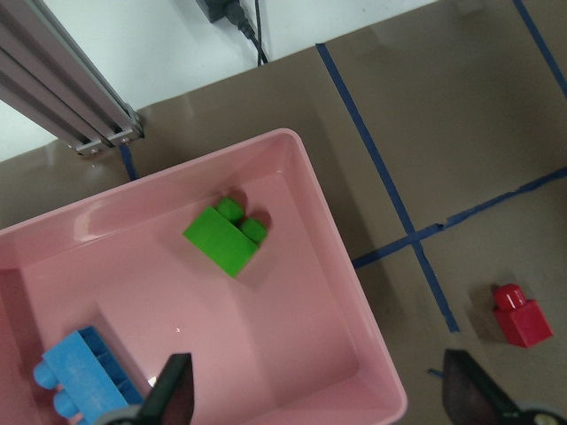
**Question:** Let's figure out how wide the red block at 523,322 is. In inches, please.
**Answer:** 1.6 in.

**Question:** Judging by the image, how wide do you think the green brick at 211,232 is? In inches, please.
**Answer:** 1.4 in.

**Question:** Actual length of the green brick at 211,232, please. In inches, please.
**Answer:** 2.4 in.

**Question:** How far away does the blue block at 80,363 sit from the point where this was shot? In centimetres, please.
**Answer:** 36.2 cm.

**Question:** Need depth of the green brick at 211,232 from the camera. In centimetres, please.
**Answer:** 38.5 cm.

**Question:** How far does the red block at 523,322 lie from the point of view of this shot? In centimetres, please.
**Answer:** 39.4 cm.

